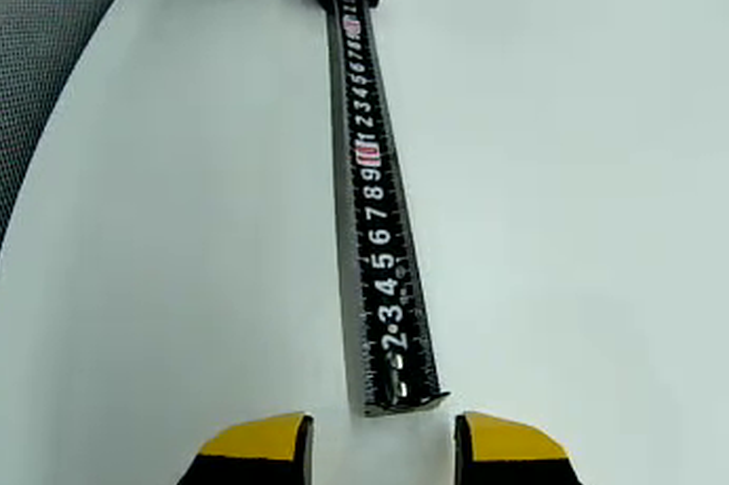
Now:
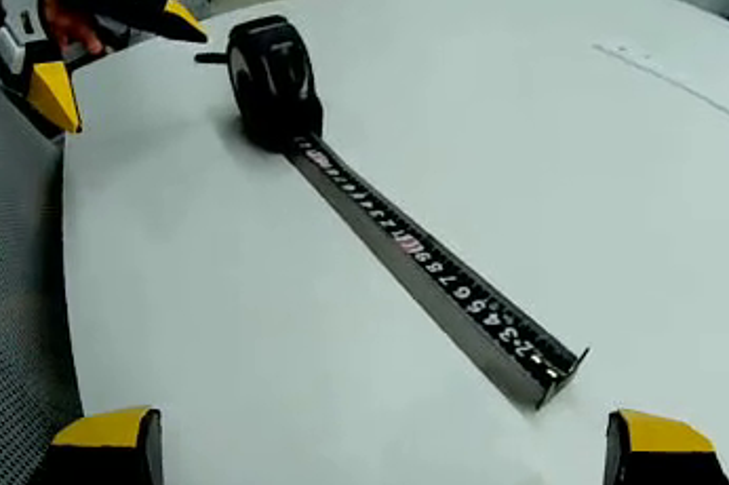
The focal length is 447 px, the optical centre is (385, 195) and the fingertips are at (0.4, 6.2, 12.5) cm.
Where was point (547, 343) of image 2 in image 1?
[422, 352]
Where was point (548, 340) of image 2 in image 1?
[425, 349]
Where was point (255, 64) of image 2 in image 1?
out of view
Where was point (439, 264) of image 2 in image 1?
[380, 191]
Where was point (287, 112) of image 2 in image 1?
out of view
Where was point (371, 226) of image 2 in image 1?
[345, 118]
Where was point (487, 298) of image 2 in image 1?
[401, 258]
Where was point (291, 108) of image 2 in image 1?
out of view
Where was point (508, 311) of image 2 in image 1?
[411, 286]
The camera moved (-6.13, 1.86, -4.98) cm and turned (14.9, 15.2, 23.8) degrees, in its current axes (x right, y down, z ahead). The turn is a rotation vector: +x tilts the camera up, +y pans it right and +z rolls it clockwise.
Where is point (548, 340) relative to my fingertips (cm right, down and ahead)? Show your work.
In image 1: (425, 349)
Lens distortion: too large to triangulate
Depth ≈ 16.8 cm
Right of the camera ≈ 6.7 cm
Down from the camera ≈ 5.9 cm
From the fingertips = (right, down, depth) − fingertips = (6.7, 5.9, 16.8) − (0.4, 6.2, 12.5) = (6.3, -0.3, 4.3) cm
Between the fingers? no
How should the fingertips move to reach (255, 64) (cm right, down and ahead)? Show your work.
In image 1: out of view, so can't triangulate
Depth ≈ 28.9 cm
Right of the camera ≈ -8.9 cm
Down from the camera ≈ -9.0 cm
From the fingertips = (right, down, depth) − fingertips = (-8.9, -9.0, 28.9) − (0.4, 6.2, 12.5) = (-9.3, -15.2, 16.4) cm
Between the fingers? no
